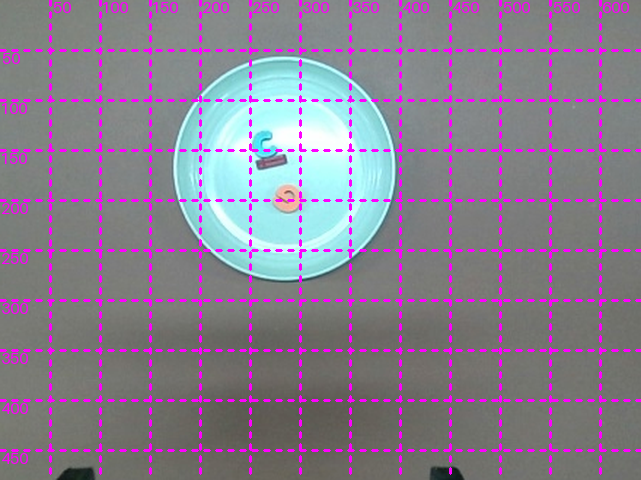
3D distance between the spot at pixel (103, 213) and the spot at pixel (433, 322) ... 332 mm
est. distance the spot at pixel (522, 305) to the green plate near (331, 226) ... 200 mm
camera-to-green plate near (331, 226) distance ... 530 mm
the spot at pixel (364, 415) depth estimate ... 549 mm
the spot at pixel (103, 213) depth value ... 527 mm
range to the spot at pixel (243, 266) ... 513 mm
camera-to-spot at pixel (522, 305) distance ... 548 mm
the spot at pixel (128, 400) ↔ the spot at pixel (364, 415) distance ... 232 mm
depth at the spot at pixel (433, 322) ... 546 mm
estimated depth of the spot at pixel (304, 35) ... 524 mm
